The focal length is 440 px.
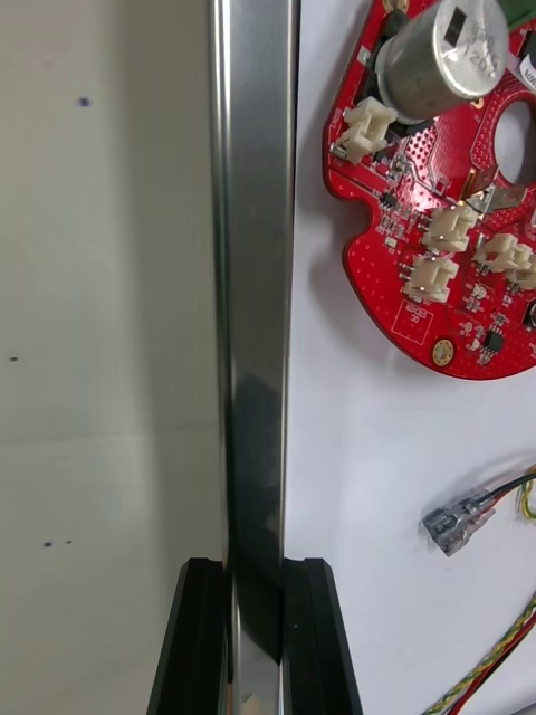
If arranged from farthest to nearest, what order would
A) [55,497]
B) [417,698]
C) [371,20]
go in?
[417,698]
[55,497]
[371,20]

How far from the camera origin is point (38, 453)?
0.12 m

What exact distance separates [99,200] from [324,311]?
0.07 m

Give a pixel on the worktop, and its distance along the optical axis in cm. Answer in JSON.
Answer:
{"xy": [102, 336], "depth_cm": 11.5}

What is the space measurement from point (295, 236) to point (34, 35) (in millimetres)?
72

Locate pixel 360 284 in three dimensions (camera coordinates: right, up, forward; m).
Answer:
(0.029, 0.021, 0.126)

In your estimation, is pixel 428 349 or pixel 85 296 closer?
pixel 85 296

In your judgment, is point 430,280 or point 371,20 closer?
point 371,20

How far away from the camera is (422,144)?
11.8 cm

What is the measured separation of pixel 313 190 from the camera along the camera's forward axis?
11.5 cm

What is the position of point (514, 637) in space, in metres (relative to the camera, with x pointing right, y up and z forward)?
(0.124, -0.136, 0.211)

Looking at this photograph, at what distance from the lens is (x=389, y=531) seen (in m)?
0.16

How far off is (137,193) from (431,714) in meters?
0.27

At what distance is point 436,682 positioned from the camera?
0.20 metres

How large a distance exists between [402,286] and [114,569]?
12.7 centimetres

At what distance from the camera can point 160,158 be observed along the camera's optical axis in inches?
4.12

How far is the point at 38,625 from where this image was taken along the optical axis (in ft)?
0.47

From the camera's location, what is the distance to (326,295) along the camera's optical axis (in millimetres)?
125

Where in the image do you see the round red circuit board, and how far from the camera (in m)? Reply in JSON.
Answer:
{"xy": [434, 258], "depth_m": 0.130}

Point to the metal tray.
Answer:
(254, 279)
